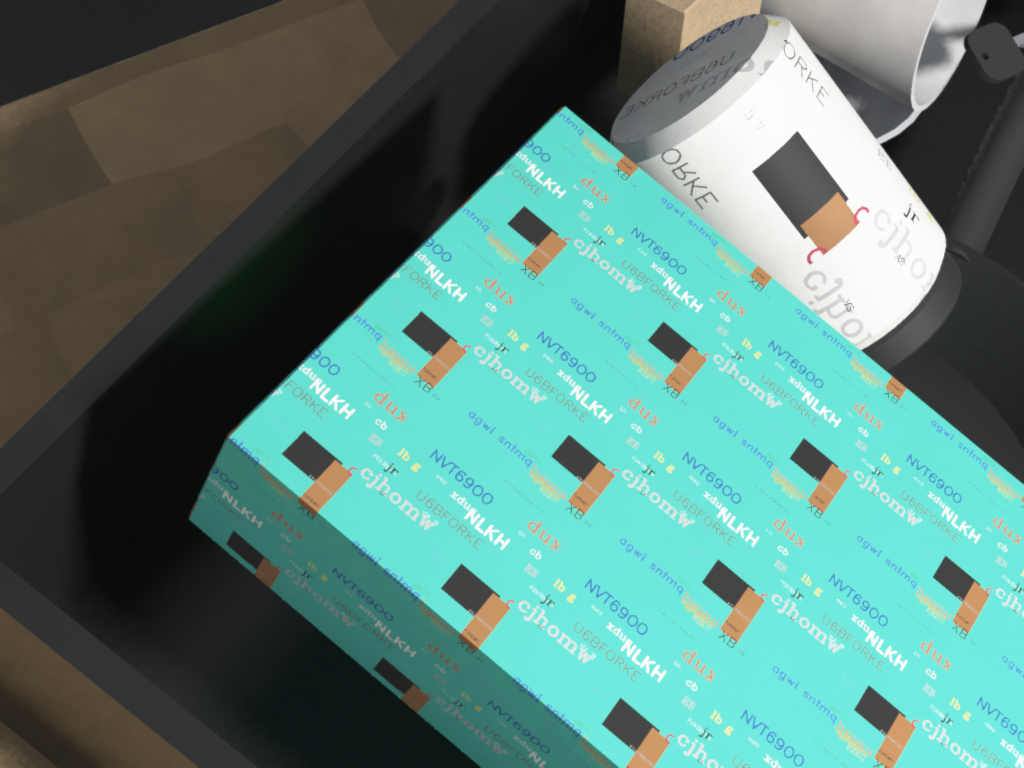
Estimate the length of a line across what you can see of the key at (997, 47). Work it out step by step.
True span ≈ 2.7 cm
Edges: (987, 25), (1010, 77)
Span in the image = sqrt((1010 - 987)^2 + (77 - 25)^2) = 57 px
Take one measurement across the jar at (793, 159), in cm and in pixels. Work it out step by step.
True span ≈ 15.0 cm
Edges: (671, 59), (958, 295)
Span in the image = sqrt((958 - 671)^2 + (295 - 59)^2) = 372 px
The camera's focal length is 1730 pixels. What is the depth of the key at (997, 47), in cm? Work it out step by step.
Distance from the camera = focal length * true span / span in the image = 1730 * 2.7 / 57 = 81.9 cm
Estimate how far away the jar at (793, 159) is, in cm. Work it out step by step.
Distance from the camera = focal length * true span / span in the image = 1730 * 15.0 / 372 = 69.8 cm
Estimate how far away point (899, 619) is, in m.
0.56
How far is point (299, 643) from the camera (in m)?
0.71
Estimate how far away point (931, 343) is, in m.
0.78
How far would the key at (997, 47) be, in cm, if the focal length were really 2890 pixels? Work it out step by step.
Distance from the camera = focal length * true span / span in the image = 2890 * 2.7 / 57 = 136.9 cm
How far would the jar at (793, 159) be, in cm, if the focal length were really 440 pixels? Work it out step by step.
Distance from the camera = focal length * true span / span in the image = 440 * 15.0 / 372 = 17.7 cm
